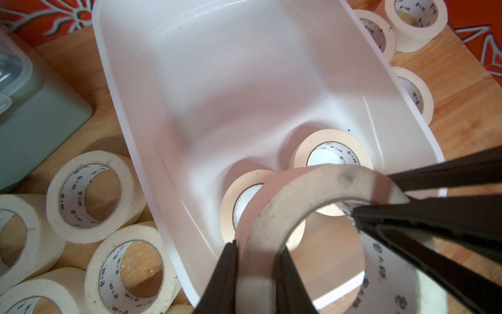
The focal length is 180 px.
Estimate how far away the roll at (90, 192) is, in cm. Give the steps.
True size: about 11.3 cm
Edges: (77, 156), (106, 236)
Size in the image = sqrt((106 - 77)^2 + (236 - 156)^2) = 85 px
Distance from the camera = focal length * true size / size in the image = 180 * 11.3 / 85 = 23.9 cm
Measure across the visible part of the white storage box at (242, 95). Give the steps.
True size: about 33.9 cm
Edges: (133, 160), (362, 26)
Size in the image = sqrt((362 - 133)^2 + (160 - 26)^2) = 265 px
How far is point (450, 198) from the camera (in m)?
0.068
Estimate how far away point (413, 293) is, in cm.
8.8
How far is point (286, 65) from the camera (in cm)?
32.0
